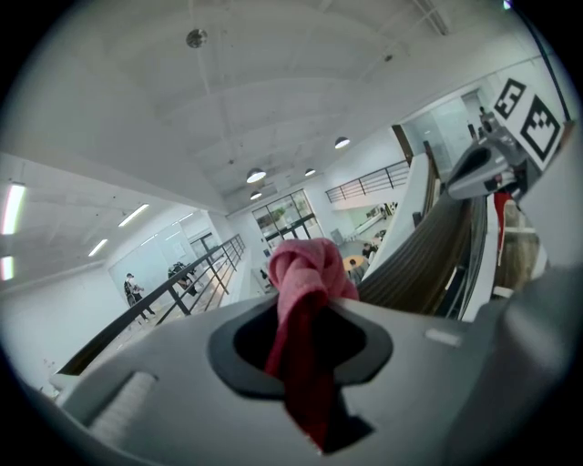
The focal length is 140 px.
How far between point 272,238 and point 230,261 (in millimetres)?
4401

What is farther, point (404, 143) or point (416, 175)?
point (404, 143)

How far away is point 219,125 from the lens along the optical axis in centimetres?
260.8

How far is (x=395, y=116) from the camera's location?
9.294 feet

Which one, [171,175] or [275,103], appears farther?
[275,103]

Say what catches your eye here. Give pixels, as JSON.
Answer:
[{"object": "cloth", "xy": [305, 273]}]

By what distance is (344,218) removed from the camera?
8998mm

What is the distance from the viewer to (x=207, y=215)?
3.900 metres

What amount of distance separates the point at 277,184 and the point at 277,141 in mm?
1912

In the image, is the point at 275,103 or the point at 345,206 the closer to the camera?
the point at 275,103

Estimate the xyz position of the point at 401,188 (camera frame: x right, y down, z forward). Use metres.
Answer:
(3.842, -1.304, 4.034)

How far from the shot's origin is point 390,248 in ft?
6.694

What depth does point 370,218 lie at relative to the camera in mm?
8214

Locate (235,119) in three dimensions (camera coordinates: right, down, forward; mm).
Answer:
(-1394, -2583, 2700)

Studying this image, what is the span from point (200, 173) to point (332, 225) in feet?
24.993

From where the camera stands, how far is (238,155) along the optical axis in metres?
4.188

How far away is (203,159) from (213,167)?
648mm

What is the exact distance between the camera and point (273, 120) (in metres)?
3.371
